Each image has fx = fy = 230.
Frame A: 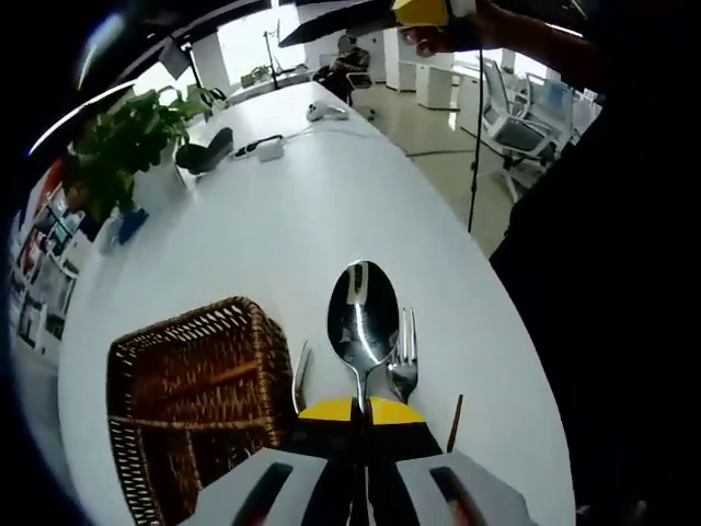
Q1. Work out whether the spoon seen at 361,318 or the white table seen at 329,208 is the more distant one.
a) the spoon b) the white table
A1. b) the white table

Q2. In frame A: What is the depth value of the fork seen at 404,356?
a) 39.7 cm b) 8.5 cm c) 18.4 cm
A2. c) 18.4 cm

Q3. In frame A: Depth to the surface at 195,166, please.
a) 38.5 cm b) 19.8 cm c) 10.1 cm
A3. a) 38.5 cm

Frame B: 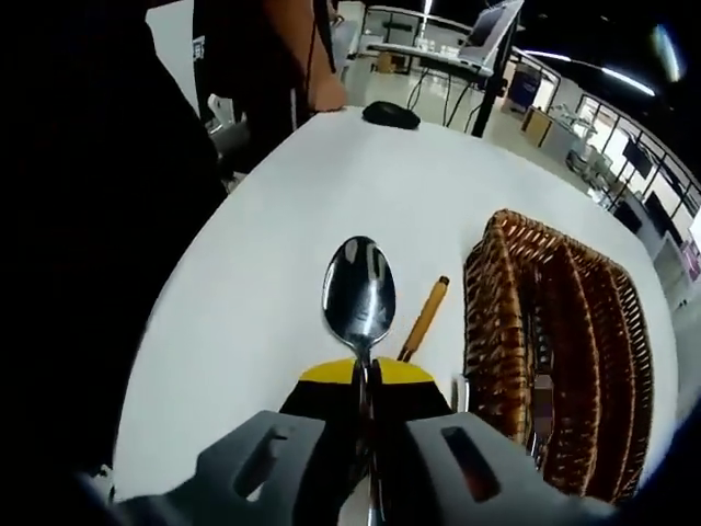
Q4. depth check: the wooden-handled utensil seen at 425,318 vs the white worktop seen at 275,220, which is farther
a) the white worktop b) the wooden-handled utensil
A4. a) the white worktop

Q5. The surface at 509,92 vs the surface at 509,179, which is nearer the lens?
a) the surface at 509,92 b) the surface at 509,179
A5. b) the surface at 509,179

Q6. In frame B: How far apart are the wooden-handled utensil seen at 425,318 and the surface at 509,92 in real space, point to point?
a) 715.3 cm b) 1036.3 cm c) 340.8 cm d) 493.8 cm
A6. a) 715.3 cm

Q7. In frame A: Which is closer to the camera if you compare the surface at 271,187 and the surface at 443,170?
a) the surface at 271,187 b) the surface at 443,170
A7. a) the surface at 271,187

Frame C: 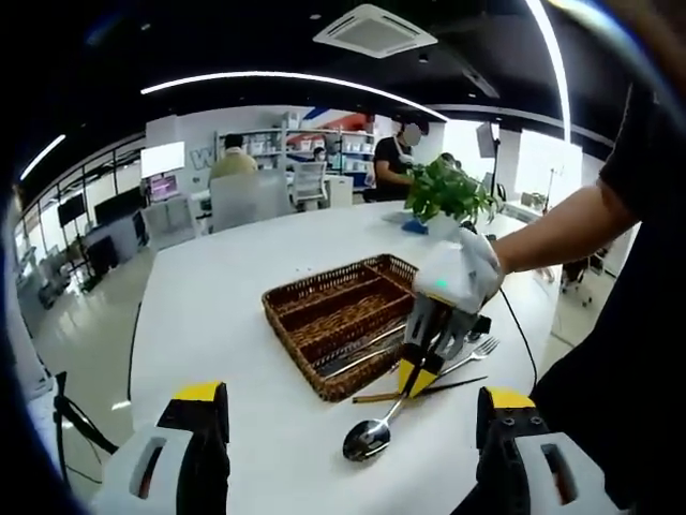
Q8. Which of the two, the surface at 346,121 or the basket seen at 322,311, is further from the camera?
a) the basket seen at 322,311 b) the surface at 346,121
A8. b) the surface at 346,121

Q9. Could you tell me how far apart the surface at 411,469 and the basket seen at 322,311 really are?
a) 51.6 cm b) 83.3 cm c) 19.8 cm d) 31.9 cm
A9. d) 31.9 cm

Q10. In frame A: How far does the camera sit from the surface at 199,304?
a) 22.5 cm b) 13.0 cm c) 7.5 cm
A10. a) 22.5 cm

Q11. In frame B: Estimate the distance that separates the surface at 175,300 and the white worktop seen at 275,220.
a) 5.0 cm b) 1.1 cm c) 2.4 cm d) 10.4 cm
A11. d) 10.4 cm

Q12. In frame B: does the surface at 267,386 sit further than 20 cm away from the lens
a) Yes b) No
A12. b) No

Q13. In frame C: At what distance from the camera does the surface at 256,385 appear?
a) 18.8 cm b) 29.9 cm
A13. b) 29.9 cm

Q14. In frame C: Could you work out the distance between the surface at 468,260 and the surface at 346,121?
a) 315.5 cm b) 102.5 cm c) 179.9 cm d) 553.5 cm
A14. d) 553.5 cm

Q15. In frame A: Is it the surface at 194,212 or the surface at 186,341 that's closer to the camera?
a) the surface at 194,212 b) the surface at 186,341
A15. b) the surface at 186,341

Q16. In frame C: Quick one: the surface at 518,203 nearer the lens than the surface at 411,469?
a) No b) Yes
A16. a) No

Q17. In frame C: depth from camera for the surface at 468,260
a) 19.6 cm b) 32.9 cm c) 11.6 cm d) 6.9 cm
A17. a) 19.6 cm

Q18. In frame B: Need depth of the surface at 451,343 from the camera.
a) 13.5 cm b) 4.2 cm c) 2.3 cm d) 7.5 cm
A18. a) 13.5 cm

